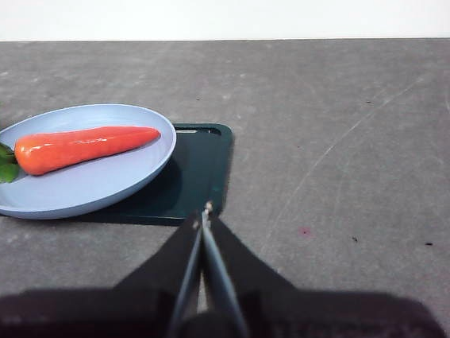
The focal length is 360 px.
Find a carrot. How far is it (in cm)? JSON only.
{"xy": [41, 153], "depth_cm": 33.6}
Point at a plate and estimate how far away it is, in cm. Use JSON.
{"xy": [82, 188], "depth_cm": 33.6}
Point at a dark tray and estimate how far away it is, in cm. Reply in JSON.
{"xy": [193, 179], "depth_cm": 34.7}
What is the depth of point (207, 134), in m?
0.418
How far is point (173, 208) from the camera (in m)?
0.313
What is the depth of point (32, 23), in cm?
79.6
